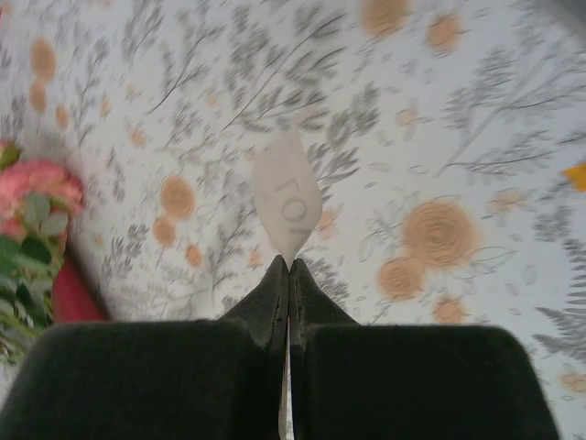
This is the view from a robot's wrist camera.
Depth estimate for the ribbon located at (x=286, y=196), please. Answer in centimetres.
12.9 cm
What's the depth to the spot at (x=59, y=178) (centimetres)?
34.8 cm
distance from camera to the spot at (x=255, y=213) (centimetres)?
29.2 cm
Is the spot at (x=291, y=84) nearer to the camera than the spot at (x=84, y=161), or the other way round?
the spot at (x=291, y=84)
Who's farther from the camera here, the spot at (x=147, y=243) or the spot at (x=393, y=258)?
the spot at (x=147, y=243)
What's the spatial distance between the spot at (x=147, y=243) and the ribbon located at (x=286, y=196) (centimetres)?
27.3 cm
